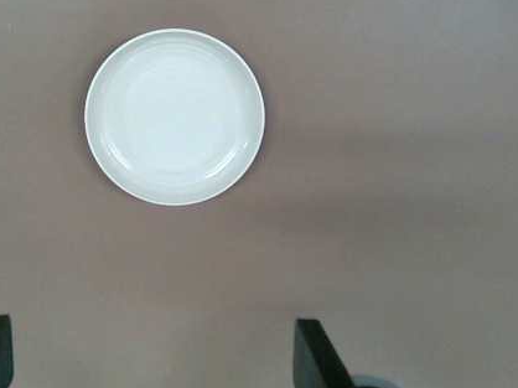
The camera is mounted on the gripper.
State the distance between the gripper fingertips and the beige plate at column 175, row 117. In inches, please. 15.8 inches
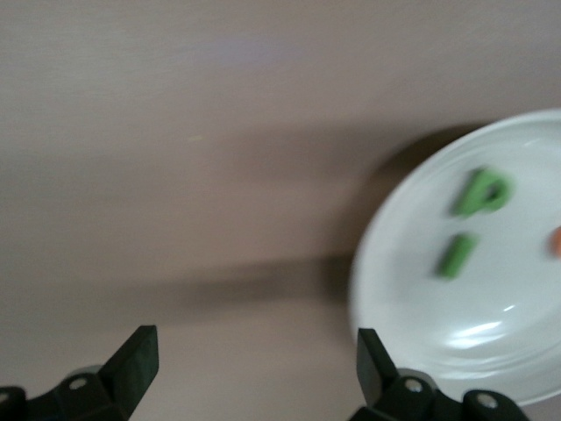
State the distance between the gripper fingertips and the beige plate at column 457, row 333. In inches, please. 6.1 inches
